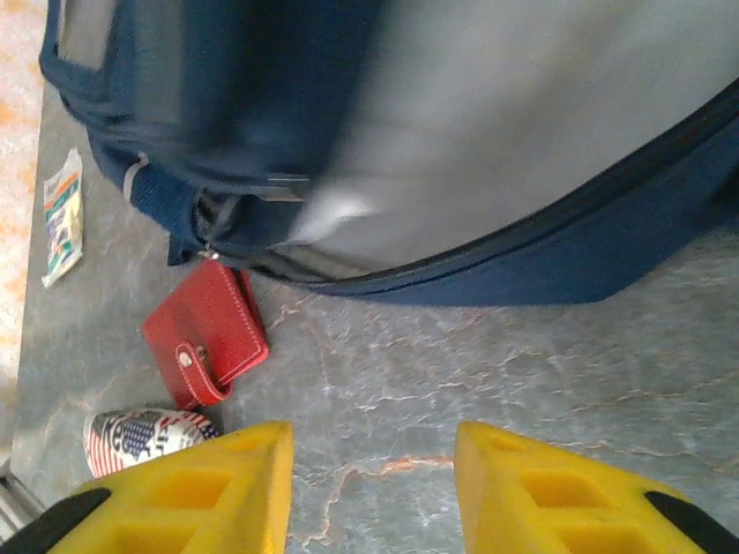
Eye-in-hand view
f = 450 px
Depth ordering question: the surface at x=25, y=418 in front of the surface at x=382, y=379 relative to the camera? No
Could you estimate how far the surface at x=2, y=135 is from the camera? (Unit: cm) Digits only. 56.0
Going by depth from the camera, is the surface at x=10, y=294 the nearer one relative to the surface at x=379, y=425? No
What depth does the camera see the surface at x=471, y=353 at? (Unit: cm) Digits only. 19.4
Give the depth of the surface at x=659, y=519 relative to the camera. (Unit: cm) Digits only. 5.7
